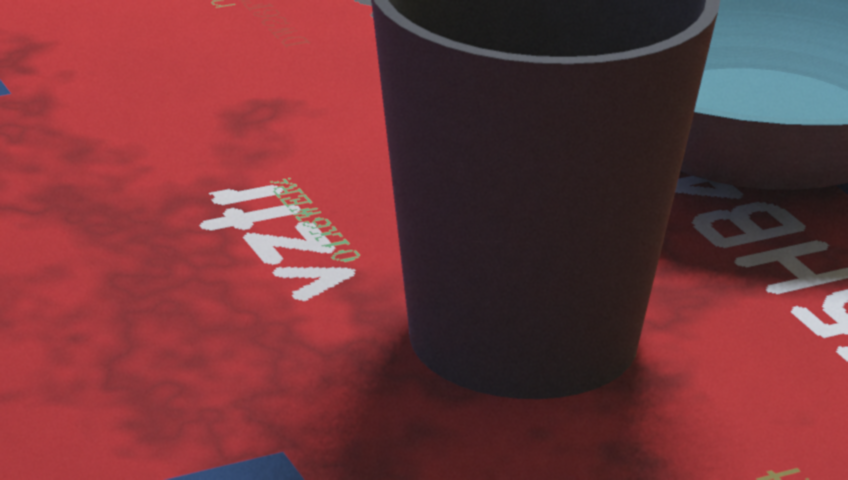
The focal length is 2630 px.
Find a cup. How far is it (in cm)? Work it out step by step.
Location: (535, 178)
Endpoints: (394, 199), (672, 199)
Span in the image = 672 - 394 = 278 px
True span ≈ 6.2 cm
Distance from the camera = focal length × true span / span in the image = 2630 × 6.2 / 278 = 58.7 cm
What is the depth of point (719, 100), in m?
0.72
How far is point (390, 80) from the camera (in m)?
0.57
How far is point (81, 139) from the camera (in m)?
0.70
